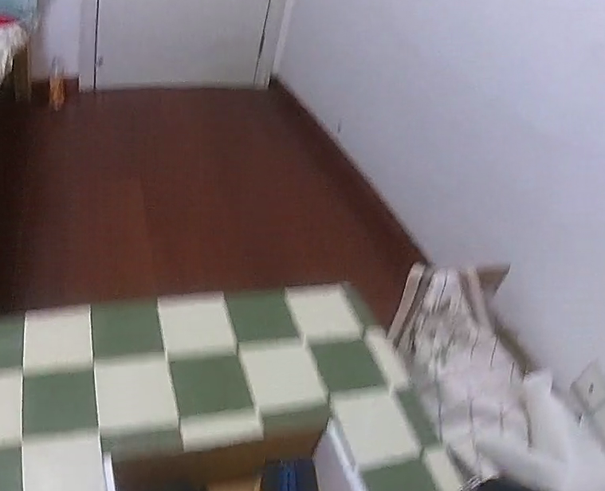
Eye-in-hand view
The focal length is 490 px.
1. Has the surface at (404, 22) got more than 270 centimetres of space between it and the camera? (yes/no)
No.
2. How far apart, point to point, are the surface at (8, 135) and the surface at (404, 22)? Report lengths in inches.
60.6 inches.
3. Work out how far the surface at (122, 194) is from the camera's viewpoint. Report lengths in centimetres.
150.4 centimetres.
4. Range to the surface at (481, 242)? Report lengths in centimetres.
119.5 centimetres.
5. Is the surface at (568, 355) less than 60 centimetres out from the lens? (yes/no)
No.
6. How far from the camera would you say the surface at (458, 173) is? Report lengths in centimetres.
127.5 centimetres.
